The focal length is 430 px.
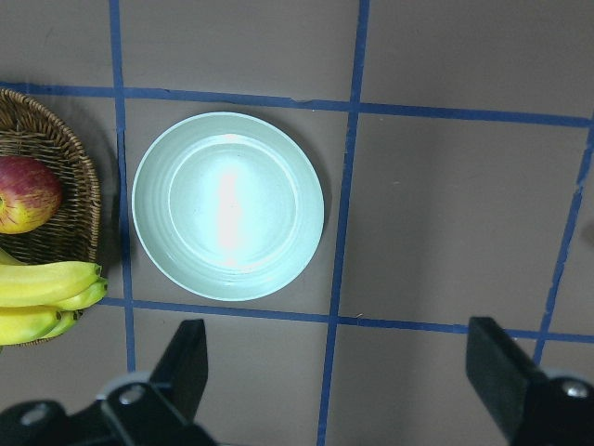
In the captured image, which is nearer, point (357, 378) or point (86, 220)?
point (86, 220)

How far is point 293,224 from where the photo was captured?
45.6cm

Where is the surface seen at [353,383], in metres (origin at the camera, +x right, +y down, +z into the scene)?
(0.058, 0.193, 0.519)

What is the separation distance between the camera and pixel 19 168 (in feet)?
1.315

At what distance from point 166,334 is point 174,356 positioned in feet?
1.389

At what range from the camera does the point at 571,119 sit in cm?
42.7

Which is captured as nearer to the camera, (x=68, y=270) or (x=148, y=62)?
(x=68, y=270)

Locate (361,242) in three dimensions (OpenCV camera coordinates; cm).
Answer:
(6.2, 2.3, 47.1)

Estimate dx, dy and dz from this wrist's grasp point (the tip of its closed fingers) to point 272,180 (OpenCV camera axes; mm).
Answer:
(-44, -81, 289)

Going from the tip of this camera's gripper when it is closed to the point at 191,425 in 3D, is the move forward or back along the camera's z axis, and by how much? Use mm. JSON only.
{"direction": "back", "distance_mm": 76}

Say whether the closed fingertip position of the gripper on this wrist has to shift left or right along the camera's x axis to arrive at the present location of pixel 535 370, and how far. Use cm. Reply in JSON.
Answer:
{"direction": "right", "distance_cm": 4.7}

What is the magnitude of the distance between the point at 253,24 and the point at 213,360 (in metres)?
0.373

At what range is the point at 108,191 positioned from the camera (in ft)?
1.531

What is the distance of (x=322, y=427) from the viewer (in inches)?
21.21

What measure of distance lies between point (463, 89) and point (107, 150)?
36.8 centimetres

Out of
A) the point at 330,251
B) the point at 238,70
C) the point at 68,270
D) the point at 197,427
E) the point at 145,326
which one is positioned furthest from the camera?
the point at 145,326

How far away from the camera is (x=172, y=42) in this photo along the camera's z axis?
0.423 m

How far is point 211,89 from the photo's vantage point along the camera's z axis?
0.434m

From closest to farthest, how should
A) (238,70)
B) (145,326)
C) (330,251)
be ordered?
1. (238,70)
2. (330,251)
3. (145,326)

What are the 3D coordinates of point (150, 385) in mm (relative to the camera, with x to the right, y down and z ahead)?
(-38, 40, 106)

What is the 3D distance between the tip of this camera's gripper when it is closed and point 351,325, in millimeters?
351

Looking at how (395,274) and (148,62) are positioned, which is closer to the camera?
(148,62)

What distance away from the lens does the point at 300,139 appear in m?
0.444

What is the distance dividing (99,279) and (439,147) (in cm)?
36.6

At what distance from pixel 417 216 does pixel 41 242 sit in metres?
0.409

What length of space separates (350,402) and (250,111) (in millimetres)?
360

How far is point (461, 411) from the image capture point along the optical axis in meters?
0.524
